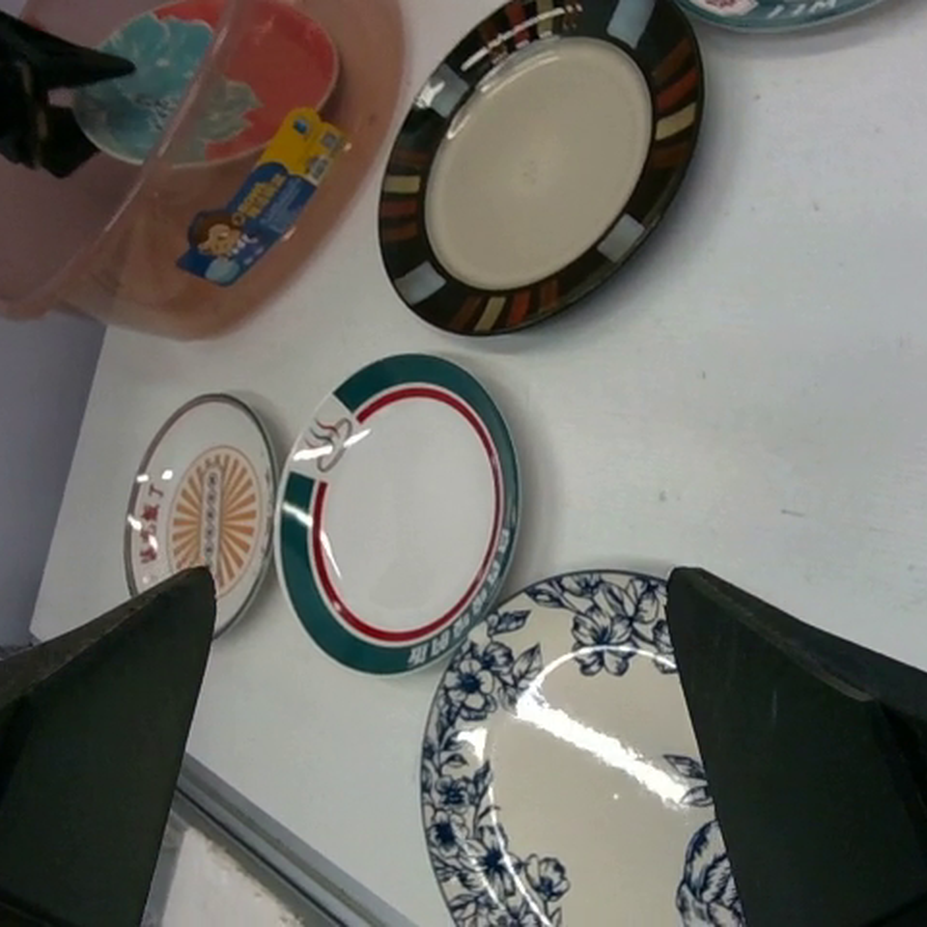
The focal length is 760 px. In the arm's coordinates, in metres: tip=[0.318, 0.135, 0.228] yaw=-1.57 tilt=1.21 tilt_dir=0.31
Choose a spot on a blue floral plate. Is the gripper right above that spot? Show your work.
Blue floral plate: pixel (591, 756)
Where the gripper would land: (779, 628)
Gap right in the picture ≈ -0.095 m
Gap up in the picture ≈ -0.059 m
Picture right, in the arm's axes = (cos(yaw), sin(yaw)) = (cos(-1.57), sin(-1.57)) = (0.001, -1.000)
Picture up, in the arm's axes = (-sin(yaw), cos(yaw)) = (1.000, 0.001)
Move = gap right · picture right + gap up · picture up = -0.095 · (0.001, -1.000) + (-0.059) · (1.000, 0.001) = (-0.059, 0.095) m
Target = tip + move = (0.318, 0.135) + (-0.059, 0.095) = (0.259, 0.230) m
Distance to move = √((-0.059)² + 0.095²) = 0.112 m
Lined up (within 0.02 m)? 0.112 ≥ 0.02, so no
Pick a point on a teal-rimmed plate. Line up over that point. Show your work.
Teal-rimmed plate: pixel (400, 510)
Where the gripper would land: (779, 628)
Gap right in the picture ≈ -0.221 m
Gap up in the picture ≈ 0.082 m
Picture right, in the arm's axes = (cos(yaw), sin(yaw)) = (cos(-1.57), sin(-1.57)) = (0.001, -1.000)
Picture up, in the arm's axes = (-sin(yaw), cos(yaw)) = (1.000, 0.001)
Move = gap right · picture right + gap up · picture up = -0.221 · (0.001, -1.000) + 0.082 · (1.000, 0.001) = (0.082, 0.221) m
Target = tip + move = (0.318, 0.135) + (0.082, 0.221) = (0.400, 0.356) m
Distance to move = √(0.082² + 0.221²) = 0.236 m
Already lined up (within 0.02 m)? 0.236 ≥ 0.02, so no
